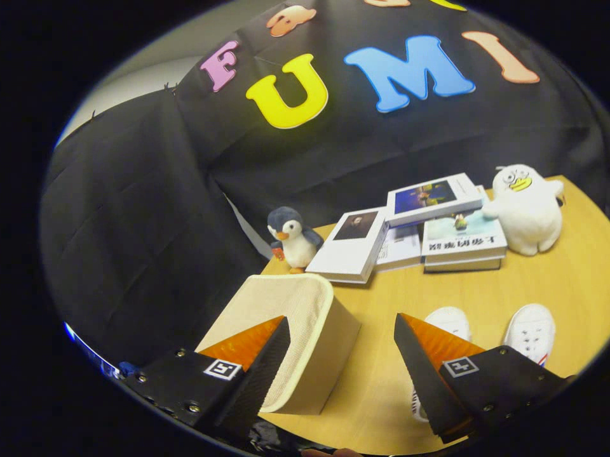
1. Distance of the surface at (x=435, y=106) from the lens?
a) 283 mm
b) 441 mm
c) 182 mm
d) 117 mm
b
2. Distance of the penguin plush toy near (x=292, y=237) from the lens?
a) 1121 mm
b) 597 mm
b
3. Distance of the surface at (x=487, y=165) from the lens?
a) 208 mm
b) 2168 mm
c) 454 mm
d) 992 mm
c
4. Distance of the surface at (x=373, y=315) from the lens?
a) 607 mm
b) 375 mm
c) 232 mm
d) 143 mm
b
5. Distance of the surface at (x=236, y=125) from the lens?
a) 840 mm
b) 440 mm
a
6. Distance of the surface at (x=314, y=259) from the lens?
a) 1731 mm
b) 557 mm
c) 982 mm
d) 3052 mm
b
